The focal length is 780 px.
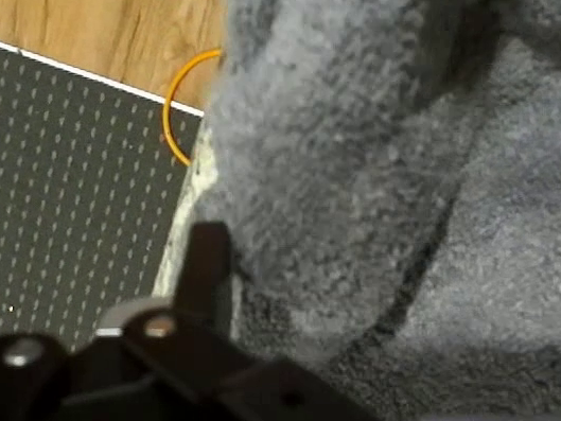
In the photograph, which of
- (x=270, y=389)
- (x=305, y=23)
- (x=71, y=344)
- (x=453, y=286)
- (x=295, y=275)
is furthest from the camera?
(x=71, y=344)

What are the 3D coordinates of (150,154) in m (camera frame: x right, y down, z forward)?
(-0.197, -0.086, 1.178)

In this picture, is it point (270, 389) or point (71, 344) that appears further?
point (71, 344)

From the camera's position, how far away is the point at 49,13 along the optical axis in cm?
115.5

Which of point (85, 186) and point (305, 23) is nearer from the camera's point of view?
point (305, 23)

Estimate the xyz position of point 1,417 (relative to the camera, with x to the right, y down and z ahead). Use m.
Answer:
(-0.034, 0.025, 0.096)

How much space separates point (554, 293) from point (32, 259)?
116.4cm

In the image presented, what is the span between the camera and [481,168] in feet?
0.655

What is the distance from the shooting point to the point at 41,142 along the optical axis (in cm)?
120.3

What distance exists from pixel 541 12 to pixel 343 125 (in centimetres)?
4.9

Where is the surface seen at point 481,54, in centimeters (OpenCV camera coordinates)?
(4.5, -3.5, 17.0)

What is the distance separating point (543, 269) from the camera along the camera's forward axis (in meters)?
0.198

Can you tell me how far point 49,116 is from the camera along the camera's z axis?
1.189 meters

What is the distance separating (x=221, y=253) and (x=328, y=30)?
0.148ft

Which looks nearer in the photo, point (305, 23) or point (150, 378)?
point (150, 378)

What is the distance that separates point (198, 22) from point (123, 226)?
13.23 inches

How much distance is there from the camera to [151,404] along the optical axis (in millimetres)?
113

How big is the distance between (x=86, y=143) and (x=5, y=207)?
17.7cm

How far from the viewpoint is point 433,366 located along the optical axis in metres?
0.216

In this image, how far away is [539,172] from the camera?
0.189 m

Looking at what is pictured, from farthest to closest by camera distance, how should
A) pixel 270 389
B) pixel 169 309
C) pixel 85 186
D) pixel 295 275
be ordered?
pixel 85 186 → pixel 295 275 → pixel 169 309 → pixel 270 389

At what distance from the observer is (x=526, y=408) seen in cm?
20.8
